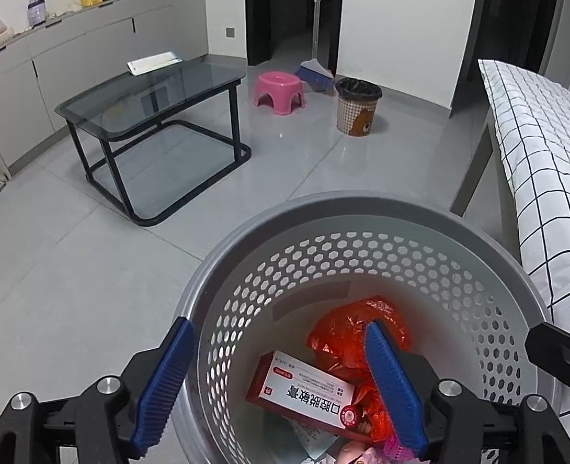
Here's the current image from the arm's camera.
How far is pixel (x=198, y=313) from the small brown bin at pixel (x=358, y=106) (cm)? Leave out the unit. -> 164
How far is the broom at pixel (x=317, y=69) from the pink stool at pixel (x=280, y=87) (cm)? Leave out the unit. -> 41
How far is the red-and-white box at pixel (x=306, y=396) from the grey perforated trash basket at pixel (x=453, y=226) (cm)? Leave out the unit. -> 21
How far is the red plastic bag at pixel (x=348, y=331) from pixel (x=438, y=212) (cm)? Leave out the unit. -> 14
How far is pixel (x=248, y=69) from pixel (x=239, y=10) (cm)? Leave out the unit. -> 57
How far is pixel (x=186, y=205) from pixel (x=477, y=98) (cm)? Leave out the unit. -> 275
How far from the camera would you say the broom at pixel (x=317, y=69) is (cm)? Leave out the unit. -> 200
